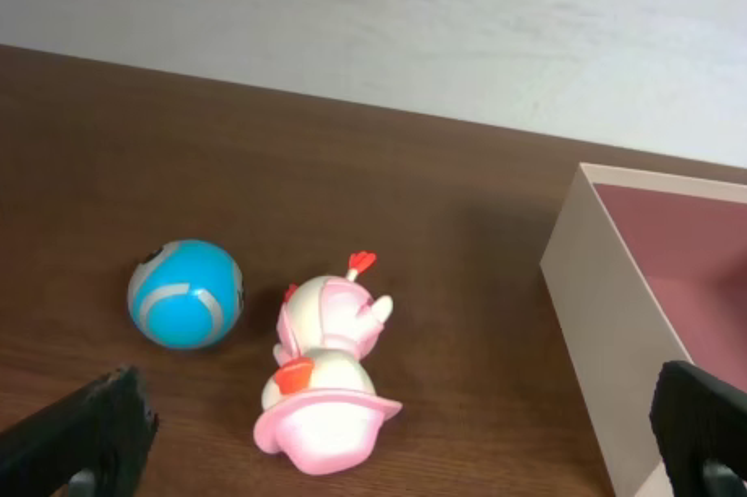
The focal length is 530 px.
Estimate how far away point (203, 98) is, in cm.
56.8
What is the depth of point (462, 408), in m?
0.294
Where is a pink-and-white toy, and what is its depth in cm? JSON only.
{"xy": [325, 414], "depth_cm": 22.8}
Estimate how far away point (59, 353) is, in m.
0.283
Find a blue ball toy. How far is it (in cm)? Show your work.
Position in the image: (187, 283)
Opposite edges: (129, 294), (241, 294)
Size in pixels = 241 − 129 = 112 px
Real size ≈ 5.5 cm
Distance = focal length × real size / size in pixels = 530 × 5.5 / 112 = 26.0 cm
